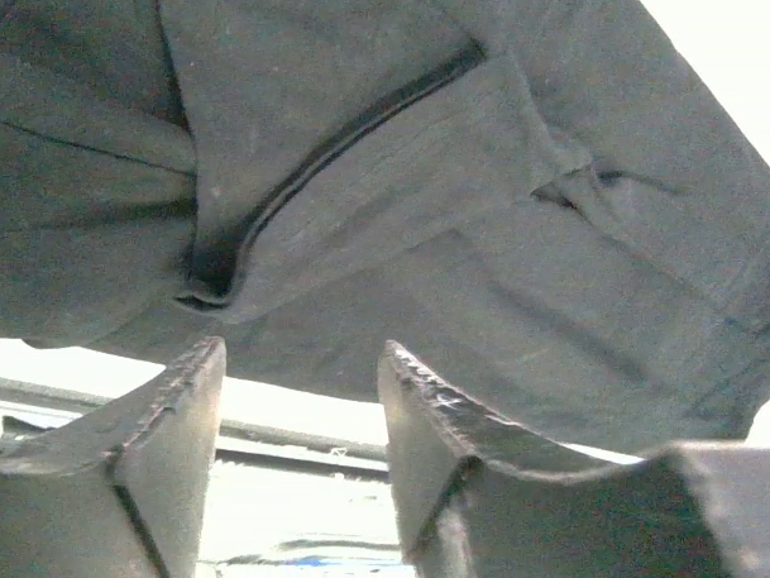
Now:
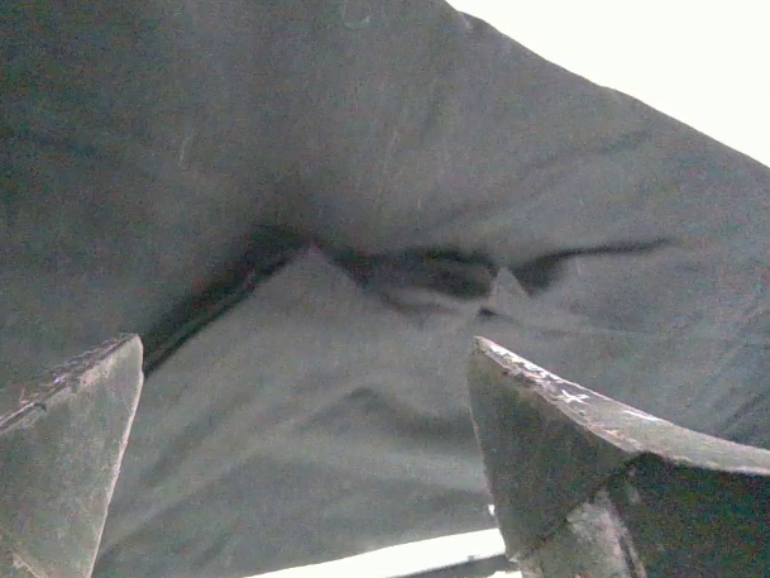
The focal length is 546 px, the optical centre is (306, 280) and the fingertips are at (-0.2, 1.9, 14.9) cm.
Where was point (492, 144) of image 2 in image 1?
[595, 56]
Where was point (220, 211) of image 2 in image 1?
[447, 15]
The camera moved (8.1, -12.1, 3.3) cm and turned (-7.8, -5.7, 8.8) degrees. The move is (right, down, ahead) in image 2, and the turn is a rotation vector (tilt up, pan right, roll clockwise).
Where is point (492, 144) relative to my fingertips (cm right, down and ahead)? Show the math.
Same point in image 1: (595, 56)
Lens distortion: small
Without the rotation = (595, 56) rotated by (7.8, 5.7, -8.8) degrees = (645, -107)
Disparity in y = -107 − 144 = -251 px
Pixels from centre = -107 − 280 = -387 px
Depth = (focal length × move down − pixels from centre × move ahead) / disparity = (546 × (-12.1) − (-387) × 3.3) / (-251) = (-6606.6 − (-1277.1)) / (-251) = -5329.5 / (-251) = 21.2 cm
Right of the camera = (x − centre x) × depth / focal length = (492 − 306) × 21.2 / 546 = 7.2 cm
Down from the camera = (y − centre y) × depth / focal length = (144 − 280) × 21.2 / 546 = -5.3 cm
Offset = (right, down, depth) − fingertips = (7.2, -5.3, 21.2) − (-0.2, 1.9, 14.9) = (7.4, -7.2, 6.3) cm
Between the fingers? no
